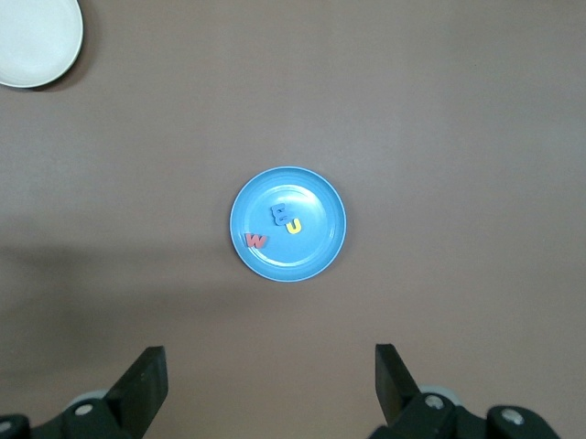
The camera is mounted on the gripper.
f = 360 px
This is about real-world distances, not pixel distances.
1. Can you estimate how far pixel <294, 231> is from pixel <406, 172>? Roughly is fine. Tell me briefly.
Estimated: 227 millimetres.
2. Range to pixel <553, 91>? Roughly is fine. Tell me briefly.
Maybe 632 millimetres.
3. distance from camera to pixel <65, 219>? Roughly is fine. Tell me briefly.
Depth: 608 millimetres.
4. Tell me the distance from the viewpoint to pixel <505, 346>. Roughly is fine. Tell me briefly.
Depth: 663 millimetres.
